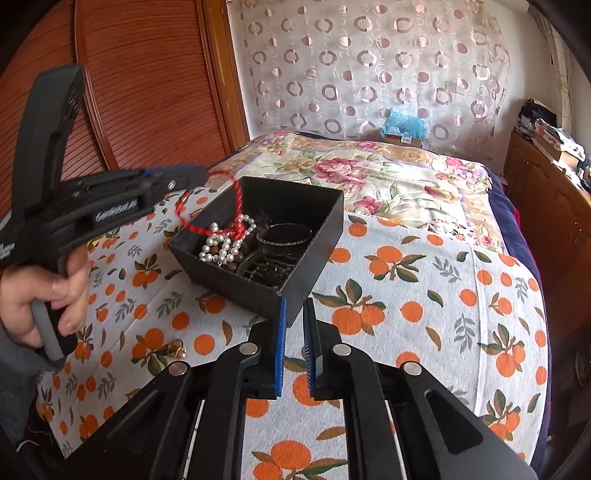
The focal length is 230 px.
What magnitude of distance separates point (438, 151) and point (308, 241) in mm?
1913

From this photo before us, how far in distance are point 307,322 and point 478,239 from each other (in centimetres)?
76.7

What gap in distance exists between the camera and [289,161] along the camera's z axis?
111.4 cm

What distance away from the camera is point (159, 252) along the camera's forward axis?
273 mm

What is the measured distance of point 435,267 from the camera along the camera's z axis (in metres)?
0.203

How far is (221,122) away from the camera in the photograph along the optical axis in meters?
1.136

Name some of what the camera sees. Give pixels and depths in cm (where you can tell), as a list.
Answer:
- black open box [318,251]: 18.7 cm
- wooden wardrobe [148,74]
- dark bangle [284,238]
- red cord [236,192]
- white pearl strand [222,247]
- orange-print cloth [425,281]: 19.4 cm

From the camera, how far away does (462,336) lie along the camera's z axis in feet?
0.484

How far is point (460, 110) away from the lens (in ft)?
3.833

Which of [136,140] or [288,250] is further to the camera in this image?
[136,140]

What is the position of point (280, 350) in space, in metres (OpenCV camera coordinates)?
(-0.005, 0.039, 0.081)

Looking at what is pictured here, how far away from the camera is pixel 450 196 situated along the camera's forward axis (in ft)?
2.501

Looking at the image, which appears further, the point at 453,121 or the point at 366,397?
the point at 453,121

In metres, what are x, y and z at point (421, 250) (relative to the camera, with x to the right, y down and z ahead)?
(0.138, 0.001, 0.220)

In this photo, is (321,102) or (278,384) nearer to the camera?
(278,384)

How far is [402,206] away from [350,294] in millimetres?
657

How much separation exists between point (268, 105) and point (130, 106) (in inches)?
60.46

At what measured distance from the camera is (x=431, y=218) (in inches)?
26.41
